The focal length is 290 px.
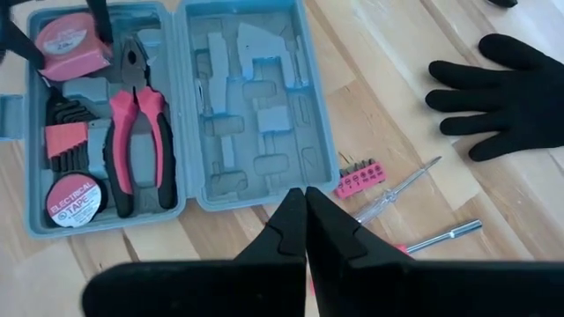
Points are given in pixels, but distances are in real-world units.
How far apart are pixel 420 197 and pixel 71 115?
1.066 feet

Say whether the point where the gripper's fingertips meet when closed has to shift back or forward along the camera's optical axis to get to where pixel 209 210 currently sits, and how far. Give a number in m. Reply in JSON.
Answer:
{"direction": "forward", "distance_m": 0.124}

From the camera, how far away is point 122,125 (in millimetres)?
238

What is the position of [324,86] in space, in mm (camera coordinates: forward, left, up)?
(288, -45, 73)

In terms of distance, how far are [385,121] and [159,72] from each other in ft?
0.72

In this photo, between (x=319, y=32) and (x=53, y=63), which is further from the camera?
(x=319, y=32)

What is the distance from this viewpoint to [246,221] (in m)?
0.25

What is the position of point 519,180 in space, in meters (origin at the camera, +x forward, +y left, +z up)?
(0.283, -0.240, -0.022)

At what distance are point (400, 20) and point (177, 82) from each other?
0.25 metres

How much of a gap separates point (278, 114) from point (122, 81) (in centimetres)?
14.5

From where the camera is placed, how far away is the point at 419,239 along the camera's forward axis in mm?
263

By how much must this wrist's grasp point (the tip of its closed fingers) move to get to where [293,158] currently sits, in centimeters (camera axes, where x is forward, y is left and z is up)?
(16.0, -0.1, 1.8)

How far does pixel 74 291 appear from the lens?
22.9 centimetres

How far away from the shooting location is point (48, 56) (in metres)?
0.23

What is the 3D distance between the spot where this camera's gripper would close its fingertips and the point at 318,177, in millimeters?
160

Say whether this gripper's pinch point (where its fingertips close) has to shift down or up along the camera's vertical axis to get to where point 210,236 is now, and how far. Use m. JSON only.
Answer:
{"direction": "down", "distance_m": 0.049}

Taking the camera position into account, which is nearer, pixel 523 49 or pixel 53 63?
pixel 53 63

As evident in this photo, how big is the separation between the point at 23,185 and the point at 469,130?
0.41m

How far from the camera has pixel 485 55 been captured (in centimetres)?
30.9

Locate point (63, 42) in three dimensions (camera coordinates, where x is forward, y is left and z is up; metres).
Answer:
(0.238, 0.183, 0.098)

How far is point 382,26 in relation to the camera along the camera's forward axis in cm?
30.8

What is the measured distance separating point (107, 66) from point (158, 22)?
0.214 feet

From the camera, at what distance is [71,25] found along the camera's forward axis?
0.24 metres

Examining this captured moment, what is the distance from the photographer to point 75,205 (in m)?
0.22
